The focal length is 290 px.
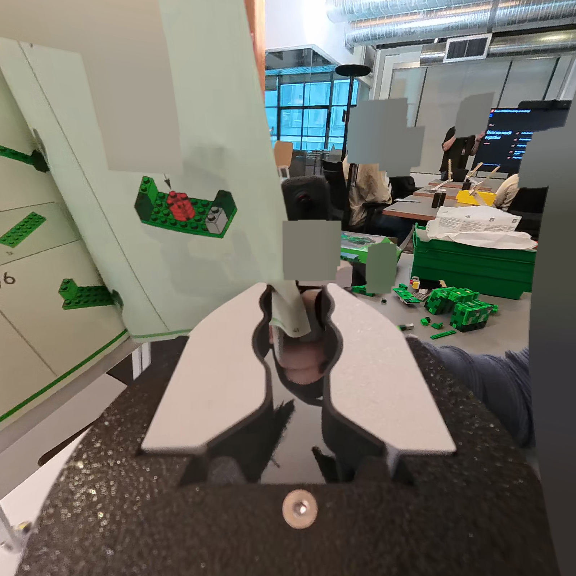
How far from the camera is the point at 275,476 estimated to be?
0.952 ft

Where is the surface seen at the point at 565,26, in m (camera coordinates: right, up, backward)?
(4.321, 4.041, -4.664)

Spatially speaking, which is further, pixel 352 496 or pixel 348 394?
pixel 348 394

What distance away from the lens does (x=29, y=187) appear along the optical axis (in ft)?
0.57

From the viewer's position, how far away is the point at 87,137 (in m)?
0.16

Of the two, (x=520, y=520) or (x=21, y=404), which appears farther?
(x=21, y=404)

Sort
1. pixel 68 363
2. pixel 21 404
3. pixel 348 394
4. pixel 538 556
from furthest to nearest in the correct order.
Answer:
pixel 68 363, pixel 21 404, pixel 348 394, pixel 538 556

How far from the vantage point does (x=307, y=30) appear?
14.008 feet

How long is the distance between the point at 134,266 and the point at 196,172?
7.5 cm

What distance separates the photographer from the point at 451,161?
3.31 meters

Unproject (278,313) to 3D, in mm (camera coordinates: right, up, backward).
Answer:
(-4, -13, -141)

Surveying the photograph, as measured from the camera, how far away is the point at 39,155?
0.603 ft

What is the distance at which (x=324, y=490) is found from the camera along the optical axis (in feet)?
0.16

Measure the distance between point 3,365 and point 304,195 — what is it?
0.737 feet

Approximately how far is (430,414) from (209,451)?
0.170 ft

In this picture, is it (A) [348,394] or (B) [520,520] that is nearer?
(B) [520,520]

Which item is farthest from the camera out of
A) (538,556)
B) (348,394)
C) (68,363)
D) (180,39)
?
(68,363)

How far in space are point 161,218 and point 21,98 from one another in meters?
0.10

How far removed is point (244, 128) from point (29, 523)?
0.33 metres

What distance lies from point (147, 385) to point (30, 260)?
143 millimetres

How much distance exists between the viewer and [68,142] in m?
0.16

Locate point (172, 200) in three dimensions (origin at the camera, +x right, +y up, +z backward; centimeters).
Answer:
(-5.4, 4.1, -14.2)

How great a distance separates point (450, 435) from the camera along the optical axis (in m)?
0.06
